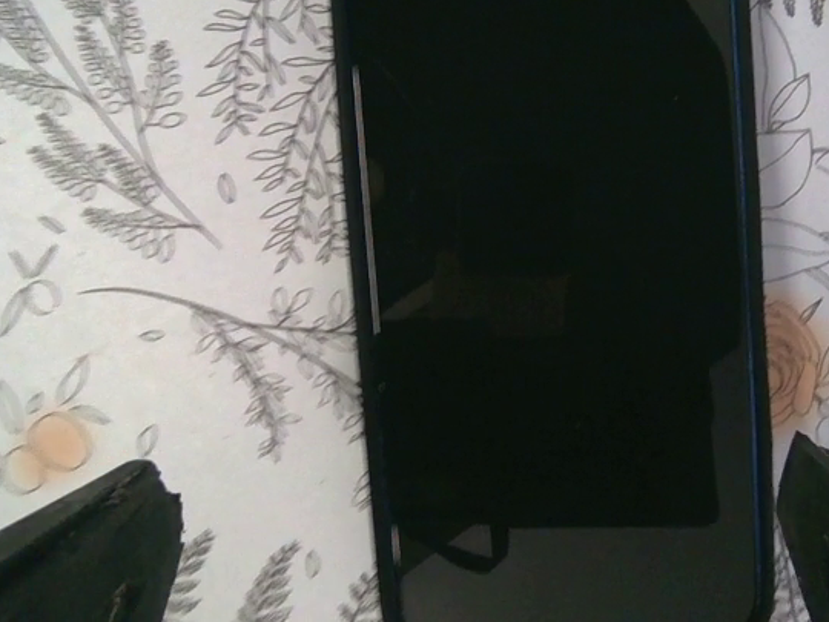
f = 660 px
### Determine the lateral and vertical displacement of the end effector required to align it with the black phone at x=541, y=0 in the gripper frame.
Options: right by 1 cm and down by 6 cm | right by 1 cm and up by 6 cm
right by 1 cm and up by 6 cm

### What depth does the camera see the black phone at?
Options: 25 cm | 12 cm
12 cm

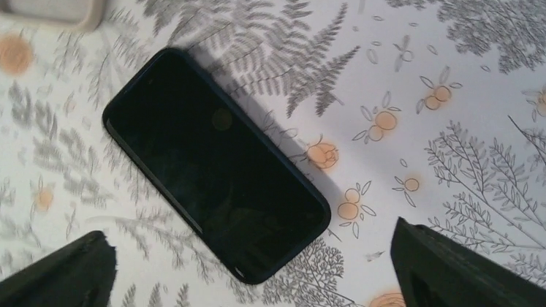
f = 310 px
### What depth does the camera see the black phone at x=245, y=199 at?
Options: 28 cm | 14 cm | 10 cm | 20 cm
20 cm

